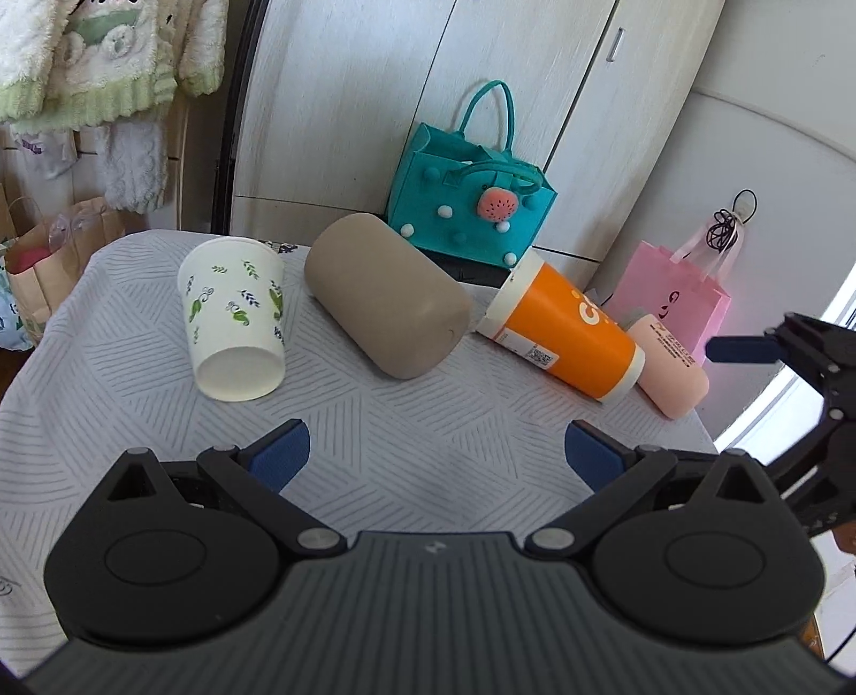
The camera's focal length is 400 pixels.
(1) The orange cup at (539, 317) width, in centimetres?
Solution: From the image, the width of the orange cup at (539, 317) is estimated at 6.5 centimetres.
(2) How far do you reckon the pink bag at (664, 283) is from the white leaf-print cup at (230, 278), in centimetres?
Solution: The pink bag at (664, 283) and the white leaf-print cup at (230, 278) sit about 93.3 centimetres from each other.
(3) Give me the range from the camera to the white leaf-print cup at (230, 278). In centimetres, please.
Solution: In camera coordinates, the white leaf-print cup at (230, 278) has a depth of 20.0 centimetres.
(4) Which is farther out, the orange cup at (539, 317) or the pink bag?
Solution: In this photo, of the orange cup at (539, 317) and the pink bag, the more distant one is the pink bag.
